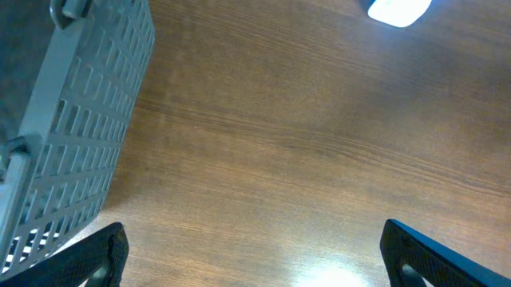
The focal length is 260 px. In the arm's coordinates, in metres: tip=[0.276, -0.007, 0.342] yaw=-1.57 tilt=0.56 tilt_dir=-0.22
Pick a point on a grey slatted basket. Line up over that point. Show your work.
Grey slatted basket: at (77, 111)
Going straight down, the gripper lands at: (227, 181)
Gap right in the image ≈ -0.145 m
Gap up in the image ≈ 0.074 m
Image right, in the arm's axes = (cos(yaw), sin(yaw)) = (cos(-1.57), sin(-1.57)) = (0.001, -1.000)
Image up, in the arm's axes = (-sin(yaw), cos(yaw)) = (1.000, 0.001)
Move = gap right × image right + gap up × image up = -0.145 × (0.001, -1.000) + 0.074 × (1.000, 0.001) = (0.074, 0.145) m
New position = tip + move = (0.276, -0.007) + (0.074, 0.145) = (0.350, 0.138) m
Length of the move = √(0.074² + 0.145²) = 0.163 m
Lined up already (within 0.02 m)? 0.163 ≥ 0.02, so no
